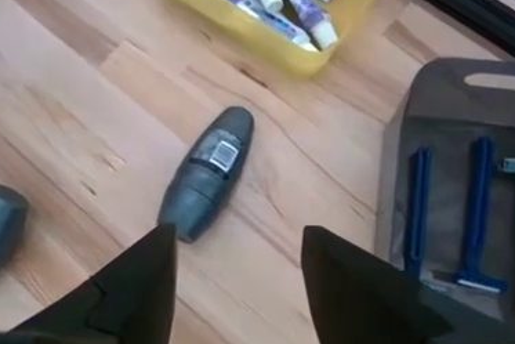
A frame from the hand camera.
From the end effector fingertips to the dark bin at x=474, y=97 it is 11.9 in.
